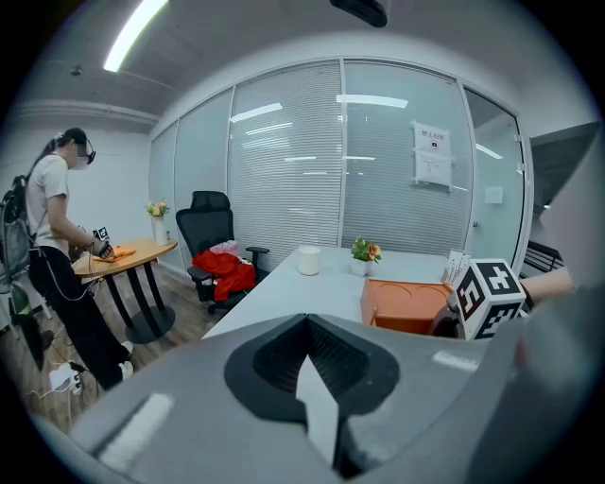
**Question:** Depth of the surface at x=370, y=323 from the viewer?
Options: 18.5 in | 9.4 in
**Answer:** 9.4 in

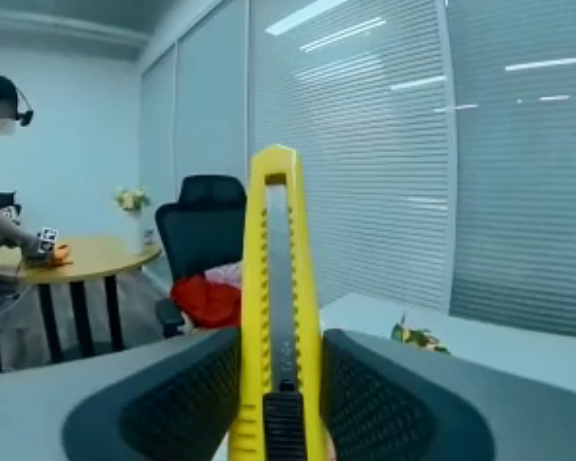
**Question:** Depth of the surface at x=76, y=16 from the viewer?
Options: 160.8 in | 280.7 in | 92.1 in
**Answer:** 92.1 in

